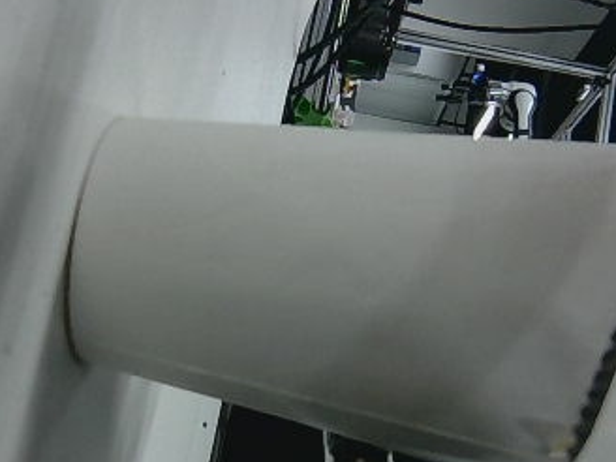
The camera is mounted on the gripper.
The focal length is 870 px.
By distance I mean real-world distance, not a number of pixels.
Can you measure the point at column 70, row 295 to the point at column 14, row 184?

0.037 meters

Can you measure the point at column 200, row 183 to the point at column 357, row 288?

0.036 meters

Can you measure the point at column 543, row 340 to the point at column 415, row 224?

0.029 meters

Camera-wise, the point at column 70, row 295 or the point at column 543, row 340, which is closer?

the point at column 543, row 340

